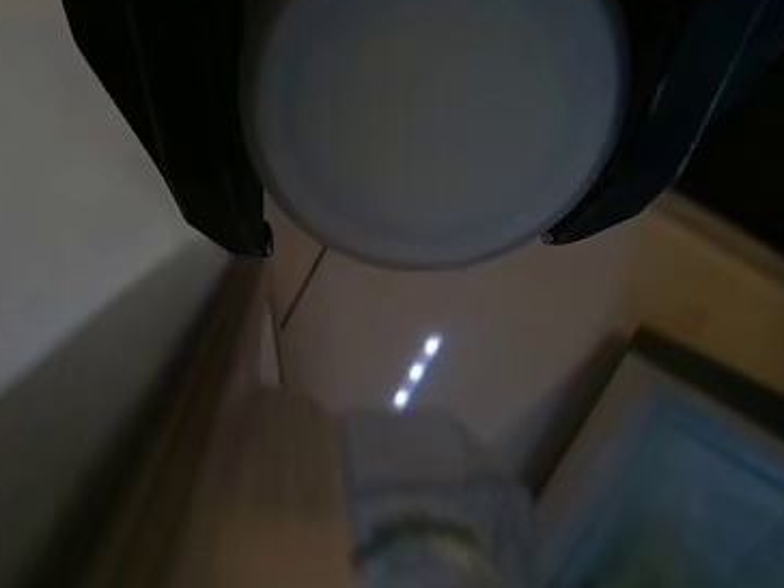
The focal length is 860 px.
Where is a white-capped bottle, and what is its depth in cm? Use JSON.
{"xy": [436, 89], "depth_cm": 7.4}
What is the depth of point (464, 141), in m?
0.08
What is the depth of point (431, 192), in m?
0.08
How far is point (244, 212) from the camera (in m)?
0.09
